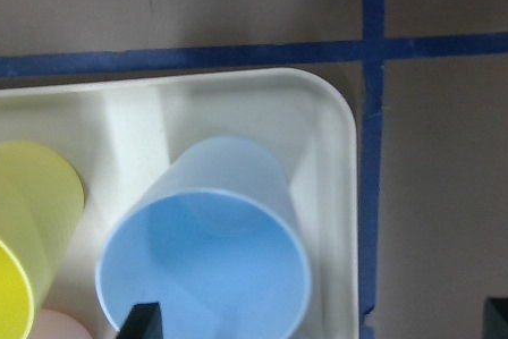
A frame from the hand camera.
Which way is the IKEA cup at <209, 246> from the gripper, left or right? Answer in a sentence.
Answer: Measured against the claw, the IKEA cup at <209, 246> lies left.
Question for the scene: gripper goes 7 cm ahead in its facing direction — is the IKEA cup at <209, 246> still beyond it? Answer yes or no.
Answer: Yes.
